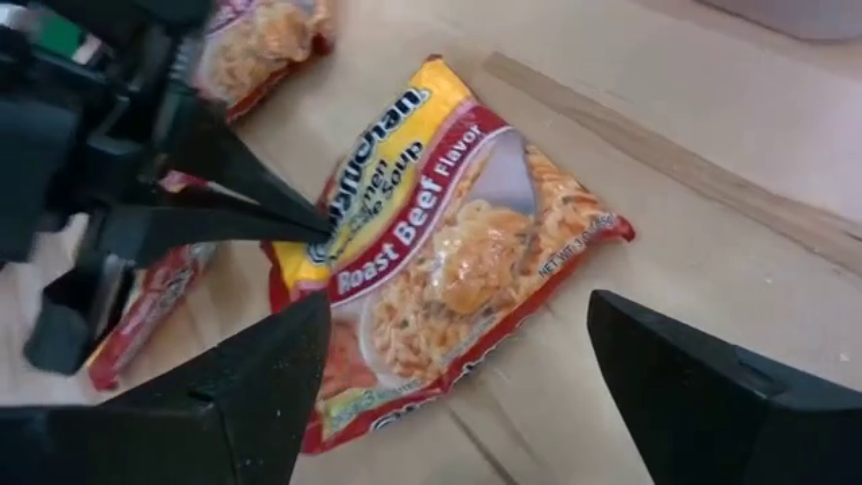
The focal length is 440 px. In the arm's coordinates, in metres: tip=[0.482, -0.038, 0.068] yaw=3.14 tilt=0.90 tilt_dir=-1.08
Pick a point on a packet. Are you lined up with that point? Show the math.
Packet: at (468, 224)
Spot straight below the gripper: (546, 352)
Error right in the picture: about -0.014 m
Error up in the picture: about 0.041 m
Picture right, in the arm's axes = (cos(yaw), sin(yaw)) = (cos(3.14), sin(3.14)) = (-1.000, 0.002)
Picture up, in the arm's axes = (-sin(yaw), cos(yaw)) = (-0.002, -1.000)
Move = error right * picture right + error up * picture up = -0.014 * (-1.000, 0.002) + 0.041 * (-0.002, -1.000) = (0.014, -0.041) m
New position = tip + move = (0.482, -0.038) + (0.014, -0.041) = (0.496, -0.079) m
Length of the move = sqrt(0.014^2 + (-0.041)^2) = 0.043 m
Lined up (within 0.02 m)? 0.043 >= 0.02, so no
